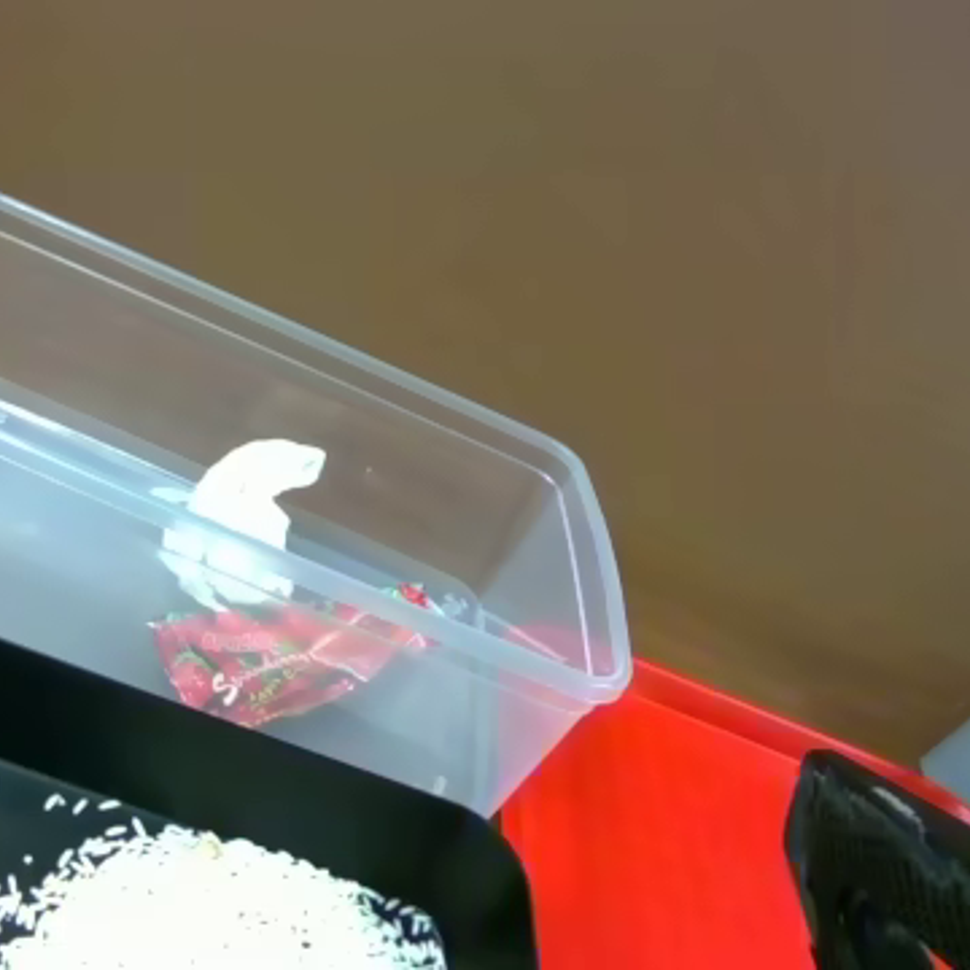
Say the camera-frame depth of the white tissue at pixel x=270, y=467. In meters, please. 0.380 m
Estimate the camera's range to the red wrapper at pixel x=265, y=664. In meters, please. 0.276 m
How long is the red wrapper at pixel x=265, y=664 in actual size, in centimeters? 7.3 cm
